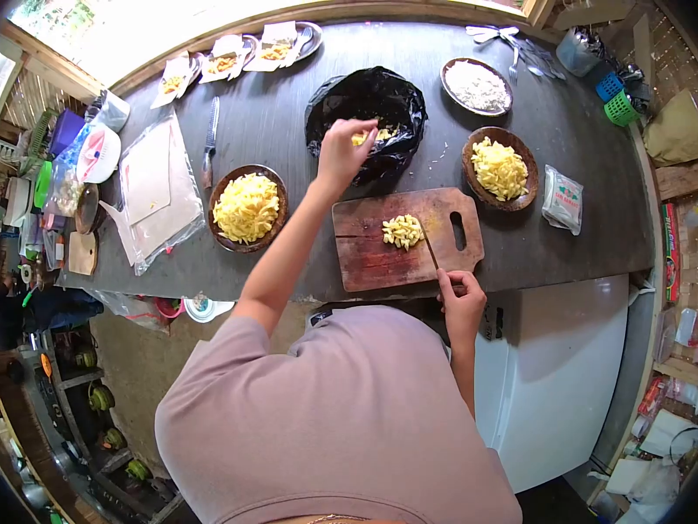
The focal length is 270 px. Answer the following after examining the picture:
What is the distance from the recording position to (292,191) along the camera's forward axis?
559 millimetres

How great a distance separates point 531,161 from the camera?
0.479m

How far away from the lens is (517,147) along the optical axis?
0.488m

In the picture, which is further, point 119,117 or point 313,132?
point 119,117

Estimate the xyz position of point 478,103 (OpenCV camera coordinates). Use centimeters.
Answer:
(30.4, -36.5, 48.8)

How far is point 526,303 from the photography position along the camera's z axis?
58.0 centimetres

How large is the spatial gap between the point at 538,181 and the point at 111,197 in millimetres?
1263

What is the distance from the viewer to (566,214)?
461 mm

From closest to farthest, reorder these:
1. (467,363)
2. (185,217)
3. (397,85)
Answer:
(467,363)
(397,85)
(185,217)

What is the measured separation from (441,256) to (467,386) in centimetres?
25.5

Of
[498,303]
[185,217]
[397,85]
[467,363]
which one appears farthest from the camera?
[498,303]

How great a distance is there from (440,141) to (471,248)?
24.5 cm

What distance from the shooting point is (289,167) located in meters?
0.557

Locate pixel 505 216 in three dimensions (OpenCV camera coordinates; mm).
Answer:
(344, -97, 512)

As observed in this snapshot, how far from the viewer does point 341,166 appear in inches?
16.01

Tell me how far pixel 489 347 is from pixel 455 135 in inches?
25.47

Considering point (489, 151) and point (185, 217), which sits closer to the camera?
point (489, 151)

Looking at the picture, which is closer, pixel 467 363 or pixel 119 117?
pixel 467 363

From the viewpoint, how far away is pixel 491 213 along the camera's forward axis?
515 mm

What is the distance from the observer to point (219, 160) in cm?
57.6

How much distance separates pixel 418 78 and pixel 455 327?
22.45 inches

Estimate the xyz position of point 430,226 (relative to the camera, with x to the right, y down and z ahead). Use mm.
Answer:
(164, -71, 516)

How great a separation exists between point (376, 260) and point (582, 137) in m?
0.746
